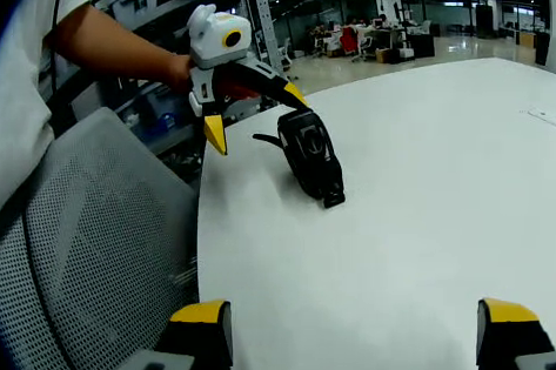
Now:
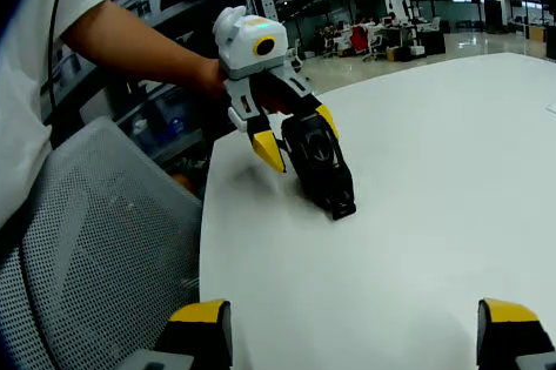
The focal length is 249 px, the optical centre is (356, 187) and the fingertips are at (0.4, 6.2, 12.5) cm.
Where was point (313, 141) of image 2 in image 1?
[307, 136]
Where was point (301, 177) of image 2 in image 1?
[294, 169]
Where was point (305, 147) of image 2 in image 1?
[300, 141]
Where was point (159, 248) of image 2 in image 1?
[156, 236]
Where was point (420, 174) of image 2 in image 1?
[404, 169]
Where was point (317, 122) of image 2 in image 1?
[312, 119]
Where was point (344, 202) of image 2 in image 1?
[335, 192]
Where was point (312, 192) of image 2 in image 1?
[304, 182]
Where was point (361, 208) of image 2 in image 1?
[350, 198]
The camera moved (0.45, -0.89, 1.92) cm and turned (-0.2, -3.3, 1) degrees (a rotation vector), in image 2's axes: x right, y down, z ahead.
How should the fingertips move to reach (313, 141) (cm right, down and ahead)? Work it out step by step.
Same point in image 1: (307, 136)
Lens distortion: small
With the camera's turn undone = (307, 136) rotated by (0.2, 3.3, -1) degrees = (321, 136)
Parallax in x = 321 − 313 = 8 px, too small to triangulate
Estimated depth ≈ 22.5 cm
Right of the camera = (x − centre x) × depth ÷ focal length = (313 − 356) × 22.5 ÷ 249 = -3.9 cm
Down from the camera = (y − centre y) × depth ÷ focal length = (141 − 187) × 22.5 ÷ 249 = -4.2 cm
Offset = (right, down, depth) − fingertips = (-3.9, -4.2, 22.5) − (0.4, 6.2, 12.5) = (-4.3, -10.4, 10.0) cm
Is that point where the fingertips would close? no
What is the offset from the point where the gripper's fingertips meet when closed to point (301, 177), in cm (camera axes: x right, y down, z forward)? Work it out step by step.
Same point in image 1: (294, 169)
Lens distortion: small
With the camera's turn undone = (294, 169) rotated by (0.2, 3.3, -1) degrees = (309, 169)
Parallax in x = 309 − 301 = 8 px, too small to triangulate
Estimated depth ≈ 25.2 cm
Right of the camera = (x − centre x) × depth ÷ focal length = (301 − 356) × 25.2 ÷ 249 = -5.6 cm
Down from the camera = (y − centre y) × depth ÷ focal length = (177 − 187) × 25.2 ÷ 249 = -1.0 cm
Offset = (right, down, depth) − fingertips = (-5.6, -1.0, 25.2) − (0.4, 6.2, 12.5) = (-6.0, -7.2, 12.7) cm
Is that point where the fingertips would close? no
